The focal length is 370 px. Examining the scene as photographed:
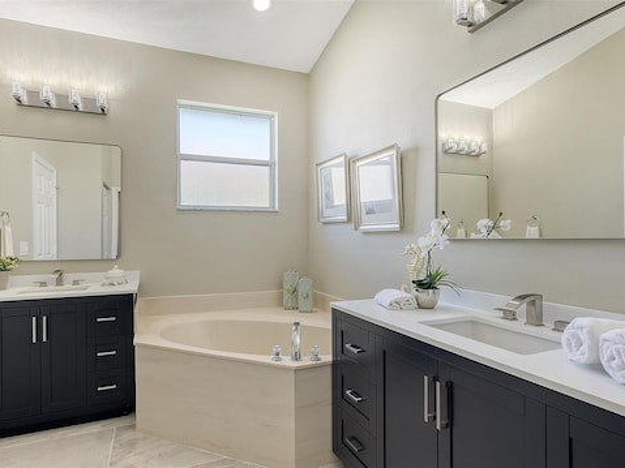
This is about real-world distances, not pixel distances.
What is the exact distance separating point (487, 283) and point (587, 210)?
1.88 ft

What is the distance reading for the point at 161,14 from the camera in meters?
2.83

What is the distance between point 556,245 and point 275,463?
1794mm

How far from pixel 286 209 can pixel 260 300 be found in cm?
91

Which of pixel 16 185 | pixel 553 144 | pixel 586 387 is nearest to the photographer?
pixel 586 387

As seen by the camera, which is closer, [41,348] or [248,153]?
[41,348]

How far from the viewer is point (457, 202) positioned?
201 centimetres

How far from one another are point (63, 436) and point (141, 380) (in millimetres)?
610

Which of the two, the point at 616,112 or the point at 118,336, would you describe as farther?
the point at 118,336

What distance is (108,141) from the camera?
303cm

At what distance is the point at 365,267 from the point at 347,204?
0.55 m

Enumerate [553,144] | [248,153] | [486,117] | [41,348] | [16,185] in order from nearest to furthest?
[553,144] < [486,117] < [41,348] < [16,185] < [248,153]

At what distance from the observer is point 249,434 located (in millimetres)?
2131

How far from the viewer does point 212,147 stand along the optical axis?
11.2ft

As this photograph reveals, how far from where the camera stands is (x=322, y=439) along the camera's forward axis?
2.09 metres

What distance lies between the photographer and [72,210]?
2915mm

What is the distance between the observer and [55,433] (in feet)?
7.68

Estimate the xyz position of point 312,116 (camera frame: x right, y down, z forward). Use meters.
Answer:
(-0.01, -1.14, 3.61)

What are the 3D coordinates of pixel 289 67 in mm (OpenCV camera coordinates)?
(-232, -1605, 3562)

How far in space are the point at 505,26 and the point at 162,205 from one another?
2.73 meters

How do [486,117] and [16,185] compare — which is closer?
[486,117]

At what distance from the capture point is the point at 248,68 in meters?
3.46

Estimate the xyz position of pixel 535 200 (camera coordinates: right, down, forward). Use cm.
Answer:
(95, -14, 163)
